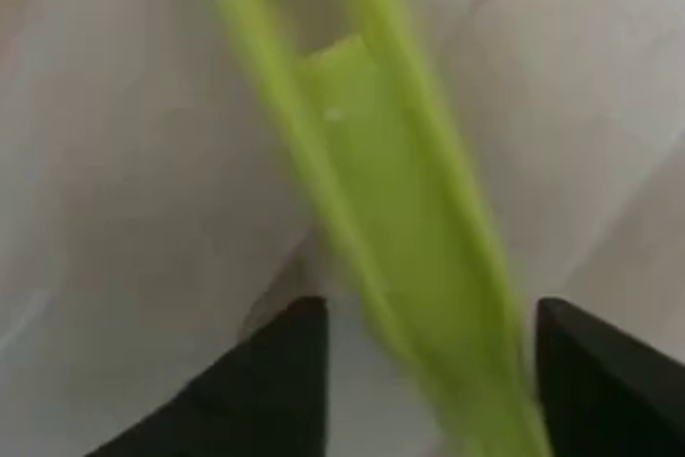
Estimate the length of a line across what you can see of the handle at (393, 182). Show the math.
Physical size ≈ 2.2 cm
Edge pixels: (320, 213), (468, 151)
Size in the image = √((468 − 320)² + (213 − 151)²) = 160 px
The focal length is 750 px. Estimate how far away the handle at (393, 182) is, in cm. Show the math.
Distance = focal length × physical size ÷ size in the image = 750 × 2.2 ÷ 160 = 10.3 cm
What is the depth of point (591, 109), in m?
0.11
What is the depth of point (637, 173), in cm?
12.4
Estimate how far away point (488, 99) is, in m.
0.11
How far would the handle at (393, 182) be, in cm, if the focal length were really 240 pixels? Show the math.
Distance = focal length × physical size ÷ size in the image = 240 × 2.2 ÷ 160 = 3.3 cm
